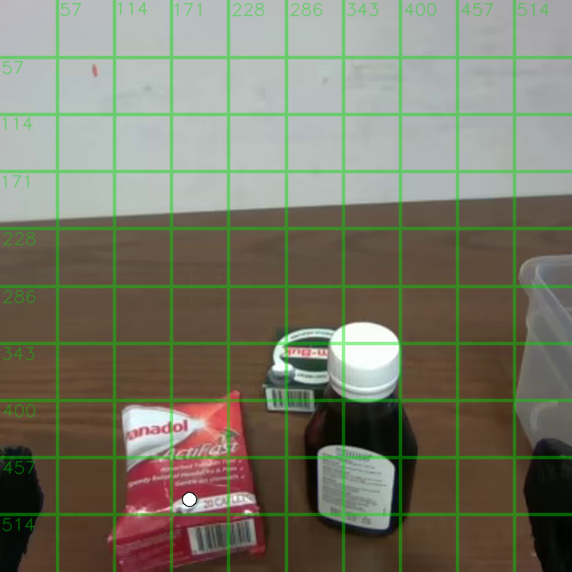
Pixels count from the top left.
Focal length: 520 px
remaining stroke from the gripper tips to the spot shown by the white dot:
0.10 m.
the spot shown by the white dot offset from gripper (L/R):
Left: 0.04 m.
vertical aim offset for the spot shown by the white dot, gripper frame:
Down: 0.12 m.
